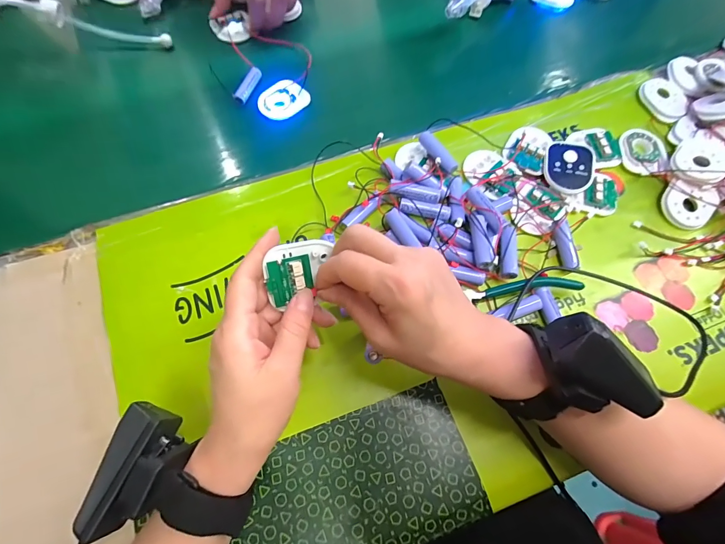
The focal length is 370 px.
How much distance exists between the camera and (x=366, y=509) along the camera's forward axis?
27.6 cm

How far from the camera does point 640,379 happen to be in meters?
0.206

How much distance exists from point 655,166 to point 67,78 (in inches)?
31.32

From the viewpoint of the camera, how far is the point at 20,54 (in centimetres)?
51.5

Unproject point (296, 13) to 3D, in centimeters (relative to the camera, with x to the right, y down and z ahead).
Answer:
(-9.0, -35.2, 50.3)

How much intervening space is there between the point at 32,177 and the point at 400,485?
57.4 centimetres

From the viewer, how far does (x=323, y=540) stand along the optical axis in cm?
26.9

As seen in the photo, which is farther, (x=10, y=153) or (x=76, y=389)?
(x=10, y=153)

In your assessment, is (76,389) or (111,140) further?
(111,140)

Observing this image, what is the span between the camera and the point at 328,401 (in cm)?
30.6

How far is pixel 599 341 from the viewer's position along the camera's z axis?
200mm

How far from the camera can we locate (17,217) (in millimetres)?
450

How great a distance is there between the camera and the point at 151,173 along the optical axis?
2.045 feet

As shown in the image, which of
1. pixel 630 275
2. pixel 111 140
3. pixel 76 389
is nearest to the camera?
pixel 76 389

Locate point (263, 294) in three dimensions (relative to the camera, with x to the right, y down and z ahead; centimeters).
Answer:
(-6.8, 1.5, 25.5)

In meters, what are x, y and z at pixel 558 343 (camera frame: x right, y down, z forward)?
(0.110, 0.040, 0.211)

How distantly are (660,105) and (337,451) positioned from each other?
519 millimetres

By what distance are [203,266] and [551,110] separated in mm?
409

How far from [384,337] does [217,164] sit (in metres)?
0.604

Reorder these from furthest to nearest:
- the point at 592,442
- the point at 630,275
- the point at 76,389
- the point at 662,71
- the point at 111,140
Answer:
the point at 111,140 > the point at 662,71 > the point at 630,275 > the point at 76,389 > the point at 592,442

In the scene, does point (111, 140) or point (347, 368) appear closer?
point (347, 368)

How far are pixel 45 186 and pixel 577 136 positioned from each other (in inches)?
26.16

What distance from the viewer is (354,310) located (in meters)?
0.244
